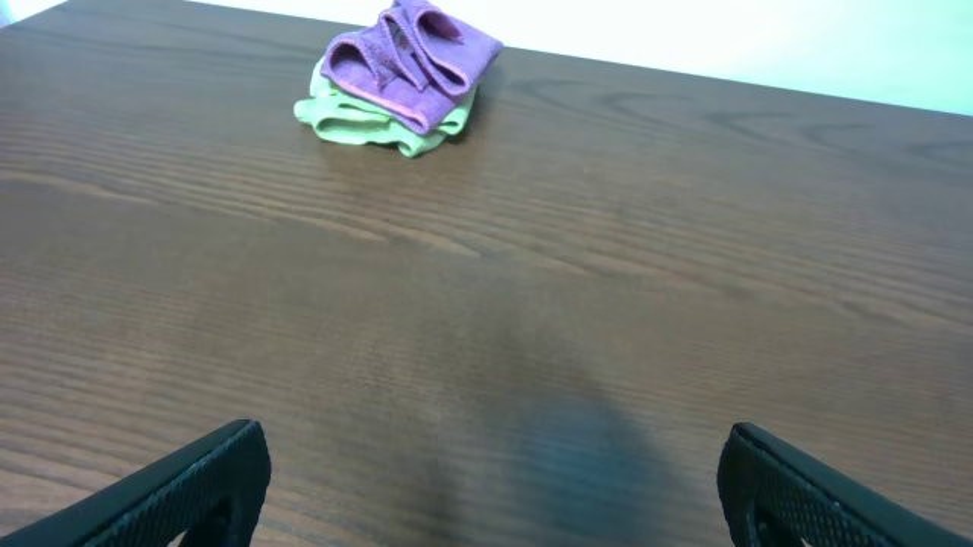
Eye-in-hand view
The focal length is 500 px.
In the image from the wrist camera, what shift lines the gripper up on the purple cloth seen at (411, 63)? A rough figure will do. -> 58 millimetres to the left and 52 millimetres up.
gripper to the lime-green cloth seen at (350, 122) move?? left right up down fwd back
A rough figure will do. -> 107 millimetres to the left, 10 millimetres up and 320 millimetres forward to get there.
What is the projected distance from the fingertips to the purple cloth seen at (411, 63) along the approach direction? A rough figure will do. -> Approximately 323 millimetres.
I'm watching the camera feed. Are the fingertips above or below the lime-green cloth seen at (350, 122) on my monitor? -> In the 2D image, the fingertips are below the lime-green cloth seen at (350, 122).
